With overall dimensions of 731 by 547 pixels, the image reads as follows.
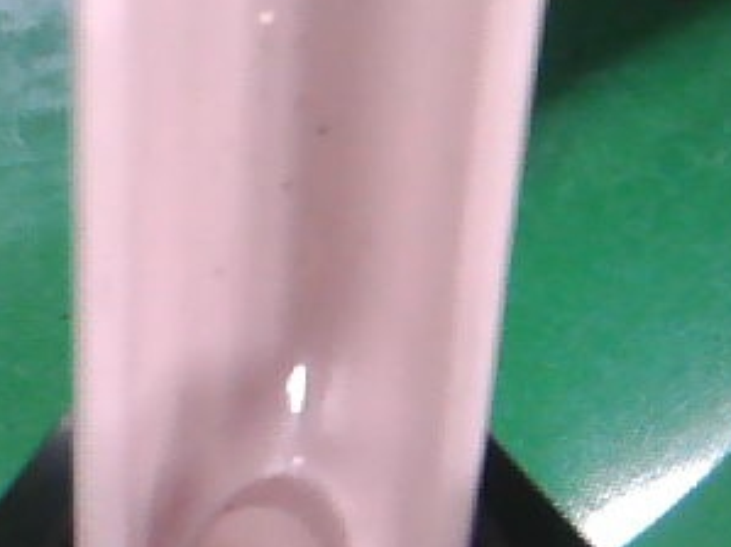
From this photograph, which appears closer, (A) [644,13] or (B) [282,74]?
(B) [282,74]

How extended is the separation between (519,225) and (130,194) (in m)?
0.09

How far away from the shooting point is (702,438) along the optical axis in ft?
0.70

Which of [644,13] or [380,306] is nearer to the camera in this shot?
[380,306]

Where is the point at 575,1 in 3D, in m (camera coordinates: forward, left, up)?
(0.159, -0.027, 0.036)

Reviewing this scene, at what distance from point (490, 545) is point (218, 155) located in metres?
0.04

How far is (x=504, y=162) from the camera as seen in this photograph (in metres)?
0.13

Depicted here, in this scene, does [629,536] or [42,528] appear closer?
[42,528]

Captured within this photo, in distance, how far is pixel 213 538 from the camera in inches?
3.61

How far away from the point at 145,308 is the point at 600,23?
0.287 feet

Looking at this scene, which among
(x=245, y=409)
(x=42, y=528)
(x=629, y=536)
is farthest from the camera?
(x=629, y=536)

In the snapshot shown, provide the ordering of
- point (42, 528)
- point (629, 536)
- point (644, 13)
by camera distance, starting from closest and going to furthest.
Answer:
point (42, 528) < point (644, 13) < point (629, 536)

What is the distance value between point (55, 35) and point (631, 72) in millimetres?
79

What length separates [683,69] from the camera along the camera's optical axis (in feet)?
0.55

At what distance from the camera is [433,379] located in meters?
0.10

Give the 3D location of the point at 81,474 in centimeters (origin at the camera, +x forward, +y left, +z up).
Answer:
(9.5, 2.2, -1.6)

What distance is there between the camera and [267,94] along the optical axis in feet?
0.34

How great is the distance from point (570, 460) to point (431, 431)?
0.400ft

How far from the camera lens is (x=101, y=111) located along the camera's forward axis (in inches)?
4.22

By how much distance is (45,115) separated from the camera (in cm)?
16.5

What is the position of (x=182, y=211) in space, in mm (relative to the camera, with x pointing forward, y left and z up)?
(103, 16, 5)

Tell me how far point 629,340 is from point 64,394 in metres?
0.09

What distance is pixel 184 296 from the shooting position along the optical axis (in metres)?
0.10
